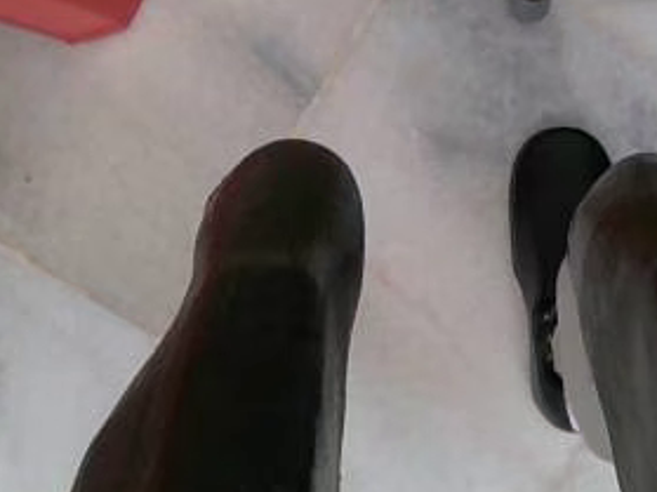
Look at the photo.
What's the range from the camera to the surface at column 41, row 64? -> 0.674 m.
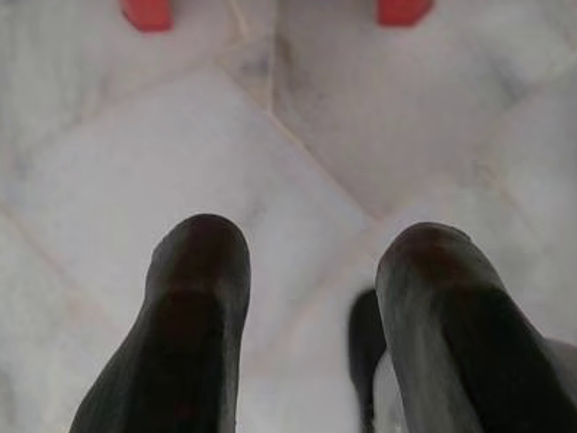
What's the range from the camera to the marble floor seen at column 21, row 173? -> 0.658 m.
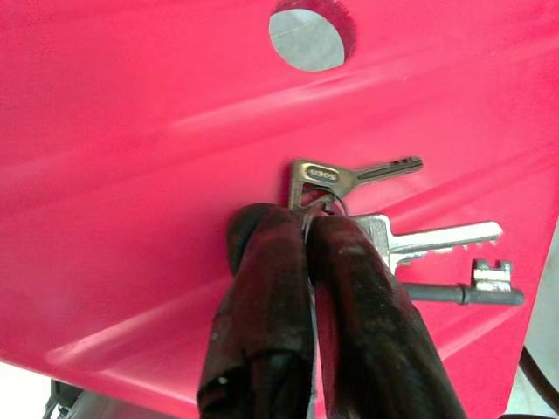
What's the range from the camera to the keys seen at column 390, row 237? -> 0.113 m.
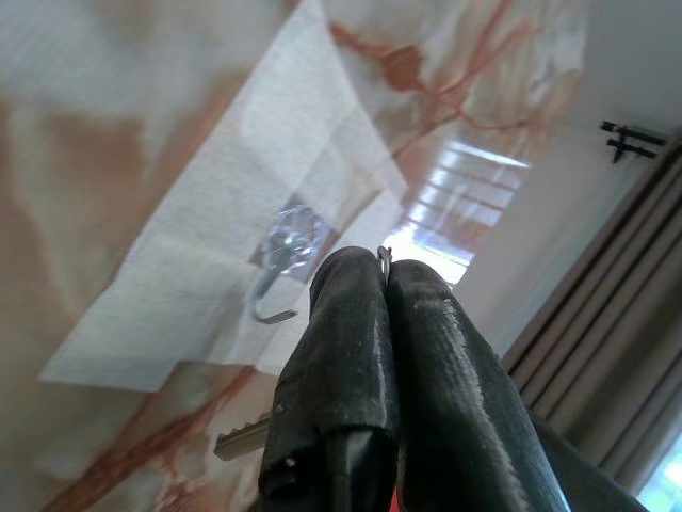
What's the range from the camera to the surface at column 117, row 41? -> 0.075 m.
